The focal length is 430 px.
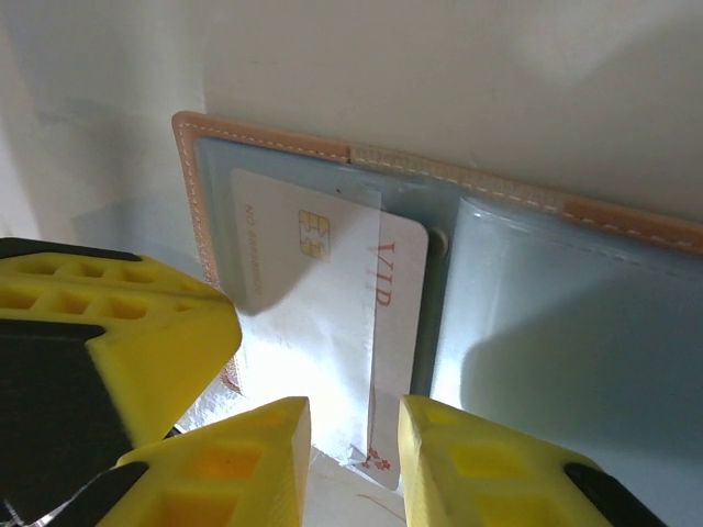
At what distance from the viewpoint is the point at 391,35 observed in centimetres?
7.7

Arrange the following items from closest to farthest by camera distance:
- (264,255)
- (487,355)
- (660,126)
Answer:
1. (660,126)
2. (487,355)
3. (264,255)

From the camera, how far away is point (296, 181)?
98mm

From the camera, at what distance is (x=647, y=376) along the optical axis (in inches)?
2.70

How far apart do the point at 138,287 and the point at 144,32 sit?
7.2cm

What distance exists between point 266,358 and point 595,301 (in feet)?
0.33

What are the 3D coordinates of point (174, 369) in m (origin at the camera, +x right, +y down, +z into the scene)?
(-0.044, 0.027, 0.109)

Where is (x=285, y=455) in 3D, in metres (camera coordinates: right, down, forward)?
(-0.010, 0.029, 0.066)

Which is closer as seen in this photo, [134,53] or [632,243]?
[632,243]

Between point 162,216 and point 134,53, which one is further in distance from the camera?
point 162,216

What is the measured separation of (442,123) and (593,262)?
3.5 cm

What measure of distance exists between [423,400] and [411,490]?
0.02 metres

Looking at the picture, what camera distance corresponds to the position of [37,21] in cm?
15.6

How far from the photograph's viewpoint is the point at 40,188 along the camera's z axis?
0.23 m

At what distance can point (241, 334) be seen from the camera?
0.419 ft

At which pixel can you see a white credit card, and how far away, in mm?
(331, 318), 109 mm

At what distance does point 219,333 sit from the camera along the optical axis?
4.72 inches

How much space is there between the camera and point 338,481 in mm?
161
